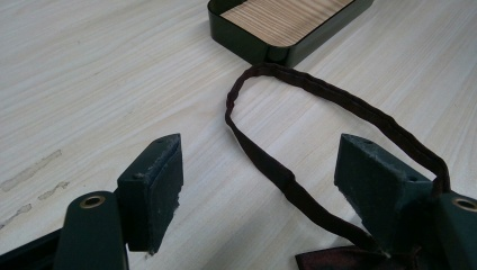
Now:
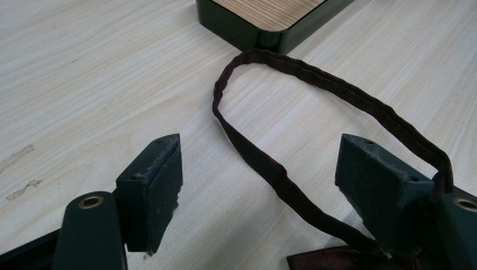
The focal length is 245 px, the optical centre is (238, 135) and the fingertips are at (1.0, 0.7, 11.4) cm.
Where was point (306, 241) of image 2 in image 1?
[313, 241]
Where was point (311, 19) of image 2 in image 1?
[316, 35]
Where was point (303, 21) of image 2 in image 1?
[309, 37]
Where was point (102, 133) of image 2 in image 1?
[124, 139]
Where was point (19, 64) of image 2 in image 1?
[48, 76]
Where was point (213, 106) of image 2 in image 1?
[225, 115]
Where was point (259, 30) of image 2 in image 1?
[268, 46]
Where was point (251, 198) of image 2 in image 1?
[261, 201]
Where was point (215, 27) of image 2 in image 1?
[226, 42]
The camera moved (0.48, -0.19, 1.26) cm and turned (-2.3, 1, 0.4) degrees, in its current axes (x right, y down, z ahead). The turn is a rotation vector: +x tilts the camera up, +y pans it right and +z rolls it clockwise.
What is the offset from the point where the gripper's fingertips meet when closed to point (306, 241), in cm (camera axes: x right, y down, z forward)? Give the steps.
Same point in image 1: (313, 241)
Lens distortion: small
Without the rotation = (313, 241) rotated by (2.3, -1, -0.4) degrees = (308, 229)
Parallax in y = 229 - 241 = -12 px
Pixels from centre = 229 - 135 = 94 px
Depth = (focal length × move down - pixels from centre × move ahead) / parallax = (245 × (-0.19) - 94 × 1.26) / (-12) = (-46.55 - 118.44) / (-12) = -164.99 / (-12) = 13.7 cm
Right of the camera = (x - centre x) × depth / focal length = (306 - 238) × 13.7 / 245 = 3.8 cm
Down from the camera = (y - centre y) × depth / focal length = (241 - 135) × 13.7 / 245 = 5.9 cm
From the fingertips = (right, down, depth) - fingertips = (3.8, 5.9, 13.7) - (1.0, 0.7, 11.4) = (2.8, 5.2, 2.3) cm
Would closing now pinch that exact spot? no
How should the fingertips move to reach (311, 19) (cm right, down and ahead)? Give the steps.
Same point in image 1: (316, 35)
Lens distortion: small
Without the rotation = (316, 35) rotated by (2.3, -1, -0.4) degrees = (312, 23)
Parallax in y = 23 - 19 = 4 px, too small to triangulate
Depth by eye ≈ 20.3 cm
Right of the camera = (x - centre x) × depth / focal length = (311 - 238) × 20.3 / 245 = 6.0 cm
Down from the camera = (y - centre y) × depth / focal length = (19 - 135) × 20.3 / 245 = -9.6 cm
From the fingertips = (right, down, depth) - fingertips = (6.0, -9.6, 20.3) - (1.0, 0.7, 11.4) = (5.0, -10.3, 8.9) cm
Would closing now pinch that exact spot? no
